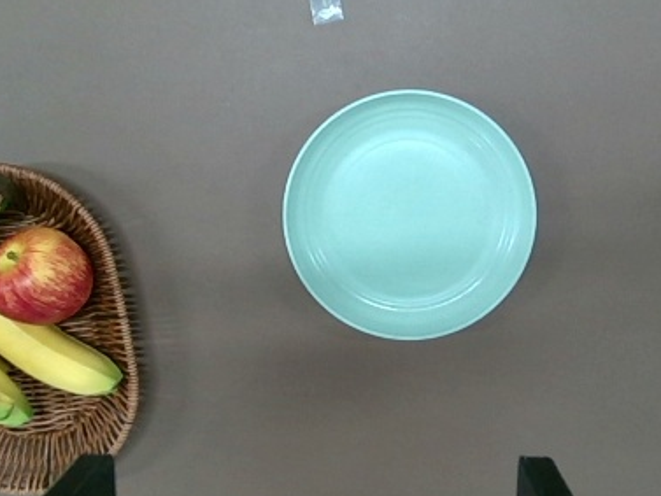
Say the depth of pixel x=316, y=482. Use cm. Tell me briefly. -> 60.3 centimetres from the camera.
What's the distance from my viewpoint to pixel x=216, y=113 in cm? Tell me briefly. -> Roughly 54.8 centimetres.
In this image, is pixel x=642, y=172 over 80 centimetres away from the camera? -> no
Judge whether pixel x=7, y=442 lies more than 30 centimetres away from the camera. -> yes
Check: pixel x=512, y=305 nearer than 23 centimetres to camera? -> no
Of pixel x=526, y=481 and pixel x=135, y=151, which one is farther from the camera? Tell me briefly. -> pixel x=135, y=151
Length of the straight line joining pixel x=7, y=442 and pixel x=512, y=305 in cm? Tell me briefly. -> I get 44.6 centimetres.
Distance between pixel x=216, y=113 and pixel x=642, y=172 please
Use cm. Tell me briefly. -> Around 34.5 centimetres, point to point.
